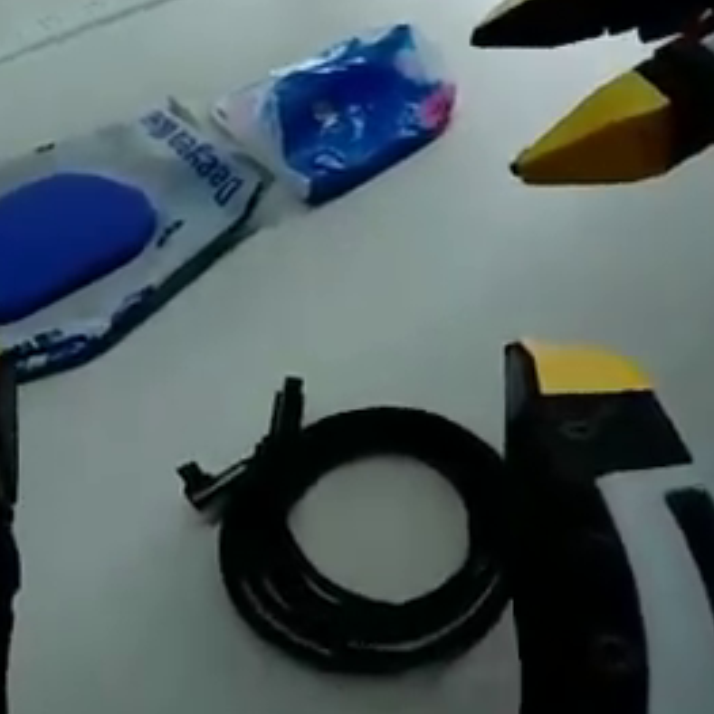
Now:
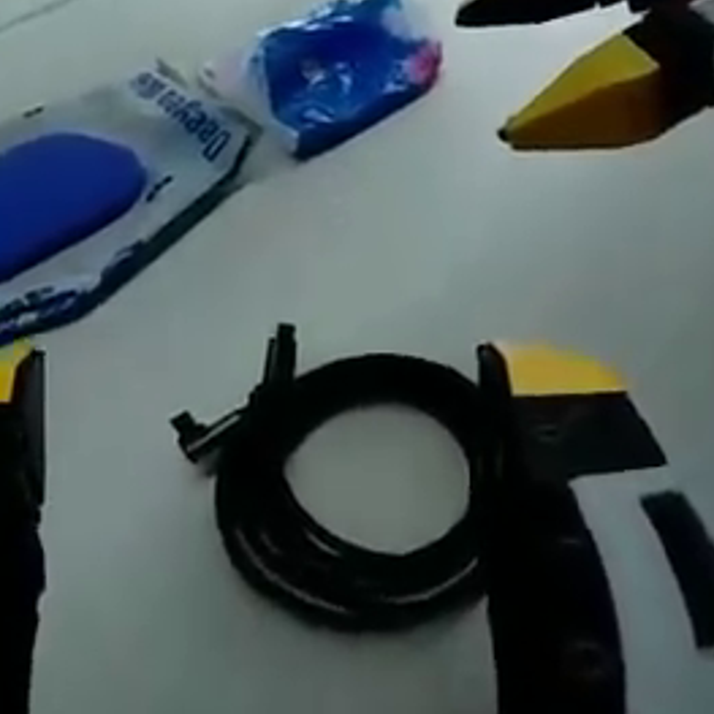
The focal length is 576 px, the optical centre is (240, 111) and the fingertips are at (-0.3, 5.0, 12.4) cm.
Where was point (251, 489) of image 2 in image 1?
[255, 538]
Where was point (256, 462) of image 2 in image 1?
[261, 512]
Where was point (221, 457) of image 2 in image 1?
[226, 506]
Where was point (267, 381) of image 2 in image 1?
[274, 432]
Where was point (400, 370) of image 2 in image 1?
[402, 422]
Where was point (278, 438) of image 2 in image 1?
[283, 488]
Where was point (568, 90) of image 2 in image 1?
[580, 125]
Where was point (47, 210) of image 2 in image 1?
[57, 251]
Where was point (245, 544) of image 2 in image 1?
[249, 592]
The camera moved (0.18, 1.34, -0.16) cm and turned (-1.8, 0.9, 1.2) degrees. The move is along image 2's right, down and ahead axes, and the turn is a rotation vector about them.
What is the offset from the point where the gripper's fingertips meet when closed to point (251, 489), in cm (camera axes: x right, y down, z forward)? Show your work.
In image 1: (255, 538)
Lens distortion: too large to triangulate
Depth ≈ 16.1 cm
Right of the camera ≈ 0.4 cm
Down from the camera ≈ 12.5 cm
Offset = (right, down, depth) − fingertips = (0.4, 12.5, 16.1) − (-0.3, 5.0, 12.4) = (0.7, 7.5, 3.7) cm
Between the fingers? no
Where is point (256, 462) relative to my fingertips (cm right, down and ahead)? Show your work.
In image 1: (261, 512)
Lens distortion: too large to triangulate
Depth ≈ 16.9 cm
Right of the camera ≈ 0.5 cm
Down from the camera ≈ 11.9 cm
Offset = (right, down, depth) − fingertips = (0.5, 11.9, 16.9) − (-0.3, 5.0, 12.4) = (0.8, 6.9, 4.5) cm
Between the fingers? no
